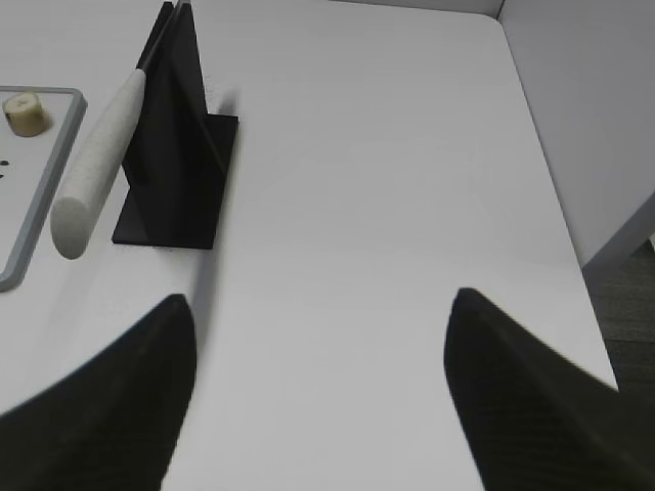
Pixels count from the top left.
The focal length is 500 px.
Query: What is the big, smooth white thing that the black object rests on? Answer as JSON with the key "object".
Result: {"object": "table"}
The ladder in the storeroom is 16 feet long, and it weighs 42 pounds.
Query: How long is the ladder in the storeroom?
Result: The ladder is 16 feet long.
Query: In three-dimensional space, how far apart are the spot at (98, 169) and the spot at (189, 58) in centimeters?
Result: approximately 18.3 centimeters
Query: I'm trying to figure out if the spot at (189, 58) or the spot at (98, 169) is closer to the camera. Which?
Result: the spot at (98, 169)
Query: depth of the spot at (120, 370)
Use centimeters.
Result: approximately 8.4 centimeters
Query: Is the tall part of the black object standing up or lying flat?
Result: It is standing up.
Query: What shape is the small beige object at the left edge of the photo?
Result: It is a short, stubby cylinder.
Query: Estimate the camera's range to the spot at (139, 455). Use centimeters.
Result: approximately 8.8 centimeters
